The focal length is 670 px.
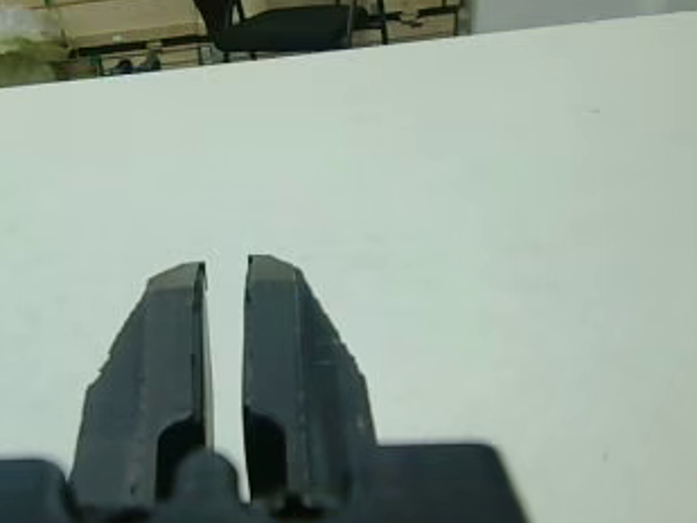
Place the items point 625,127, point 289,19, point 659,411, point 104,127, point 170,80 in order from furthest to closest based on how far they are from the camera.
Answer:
point 289,19 → point 170,80 → point 104,127 → point 625,127 → point 659,411

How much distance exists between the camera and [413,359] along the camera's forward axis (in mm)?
247

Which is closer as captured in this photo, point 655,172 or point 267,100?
point 655,172

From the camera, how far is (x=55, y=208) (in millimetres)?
370

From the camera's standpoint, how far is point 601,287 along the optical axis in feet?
0.94

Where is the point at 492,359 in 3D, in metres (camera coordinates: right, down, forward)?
(0.050, 0.035, 0.247)

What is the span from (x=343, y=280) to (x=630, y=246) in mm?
122

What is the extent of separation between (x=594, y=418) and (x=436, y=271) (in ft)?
0.32

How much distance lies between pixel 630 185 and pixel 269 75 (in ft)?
1.08

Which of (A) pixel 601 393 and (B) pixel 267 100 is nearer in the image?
(A) pixel 601 393

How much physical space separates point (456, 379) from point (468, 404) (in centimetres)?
1.3

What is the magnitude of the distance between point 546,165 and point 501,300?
14.0cm

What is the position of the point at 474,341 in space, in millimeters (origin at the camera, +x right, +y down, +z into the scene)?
(45, 30, 255)

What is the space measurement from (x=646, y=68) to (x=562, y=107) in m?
0.10

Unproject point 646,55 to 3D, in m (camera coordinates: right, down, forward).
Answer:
(0.218, -0.153, 0.557)

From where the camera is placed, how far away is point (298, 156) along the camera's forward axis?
0.42 m

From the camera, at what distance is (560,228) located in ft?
1.08

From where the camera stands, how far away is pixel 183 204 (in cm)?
36.8

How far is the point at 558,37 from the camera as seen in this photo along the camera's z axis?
2.029 ft

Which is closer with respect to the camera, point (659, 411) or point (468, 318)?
point (659, 411)

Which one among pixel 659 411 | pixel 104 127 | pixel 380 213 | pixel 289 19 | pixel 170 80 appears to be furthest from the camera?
pixel 289 19

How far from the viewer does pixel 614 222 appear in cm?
33.1

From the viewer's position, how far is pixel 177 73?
622mm
